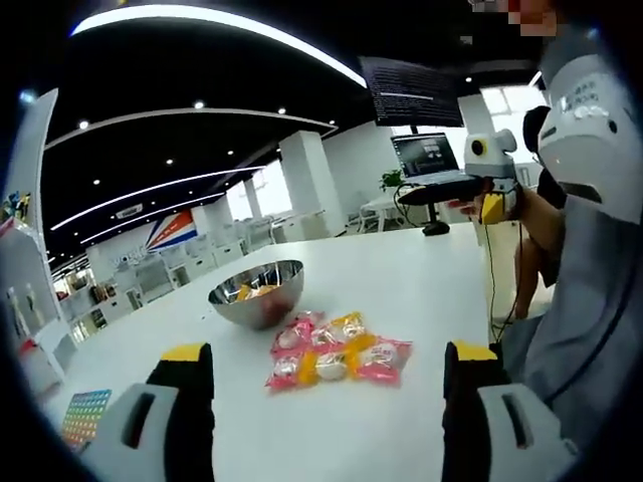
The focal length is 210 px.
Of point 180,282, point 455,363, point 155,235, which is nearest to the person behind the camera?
point 455,363

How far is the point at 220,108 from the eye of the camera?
2.320 metres

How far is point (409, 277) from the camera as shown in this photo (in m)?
0.424

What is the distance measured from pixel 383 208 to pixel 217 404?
7.559ft

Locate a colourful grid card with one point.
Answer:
(85, 414)

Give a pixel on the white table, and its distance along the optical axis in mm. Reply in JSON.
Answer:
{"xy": [402, 281], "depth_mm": 418}

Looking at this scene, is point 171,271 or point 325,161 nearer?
point 171,271

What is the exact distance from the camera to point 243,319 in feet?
1.033

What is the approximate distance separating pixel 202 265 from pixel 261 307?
2.259 metres

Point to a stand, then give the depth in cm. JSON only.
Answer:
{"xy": [444, 190], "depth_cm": 27.6}

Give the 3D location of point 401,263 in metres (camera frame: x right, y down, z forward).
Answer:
(0.181, 0.047, 0.509)

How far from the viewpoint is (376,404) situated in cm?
16.8

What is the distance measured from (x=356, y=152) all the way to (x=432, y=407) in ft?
17.979

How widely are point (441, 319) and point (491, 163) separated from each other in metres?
0.235

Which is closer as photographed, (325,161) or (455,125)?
(455,125)

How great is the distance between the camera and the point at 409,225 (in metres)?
2.786

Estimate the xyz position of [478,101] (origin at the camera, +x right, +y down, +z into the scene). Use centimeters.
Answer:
(324.7, -310.4, 291.8)

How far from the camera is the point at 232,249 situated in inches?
97.14

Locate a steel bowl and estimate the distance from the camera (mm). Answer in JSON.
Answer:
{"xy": [256, 306], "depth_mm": 306}

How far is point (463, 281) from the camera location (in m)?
0.332

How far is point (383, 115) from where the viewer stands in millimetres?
739
